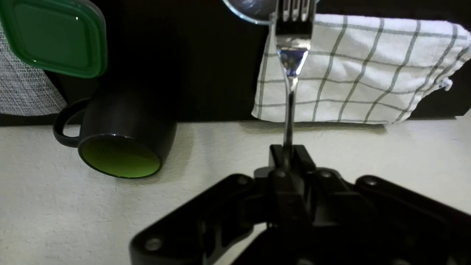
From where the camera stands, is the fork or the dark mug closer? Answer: The fork
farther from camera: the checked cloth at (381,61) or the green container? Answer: The checked cloth
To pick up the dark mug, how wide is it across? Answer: 139 millimeters
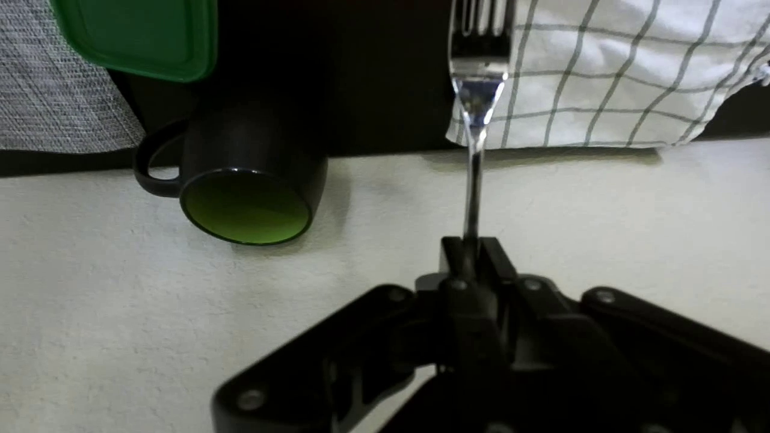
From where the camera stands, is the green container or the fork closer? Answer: The fork
